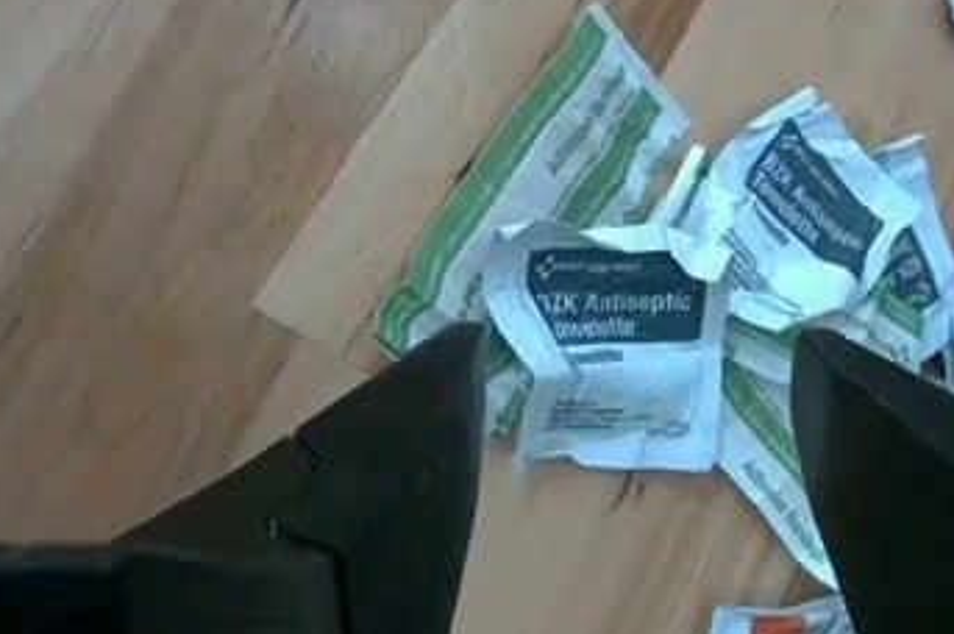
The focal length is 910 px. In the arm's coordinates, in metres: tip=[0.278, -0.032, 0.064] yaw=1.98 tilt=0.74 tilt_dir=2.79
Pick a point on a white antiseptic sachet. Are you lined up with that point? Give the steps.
White antiseptic sachet: at (613, 318)
Where the gripper would land, going straight down: (440, 379)
Offset right in the picture ≈ 0.031 m
Offset up in the picture ≈ 0.012 m
Picture right, in the arm's axes = (cos(yaw), sin(yaw)) = (cos(1.98), sin(1.98)) = (-0.398, 0.917)
Picture up, in the arm's axes = (-sin(yaw), cos(yaw)) = (-0.917, -0.398)
Move = offset right × picture right + offset up × picture up = 0.031 × (-0.398, 0.917) + 0.012 × (-0.917, -0.398) = (-0.023, 0.024) m
Goal = tip + move = (0.278, -0.032) + (-0.023, 0.024) = (0.255, -0.008) m
Length of the move = √((-0.023)² + 0.024²) = 0.033 m
Lined up (within 0.02 m)? 0.033 ≥ 0.02, so no
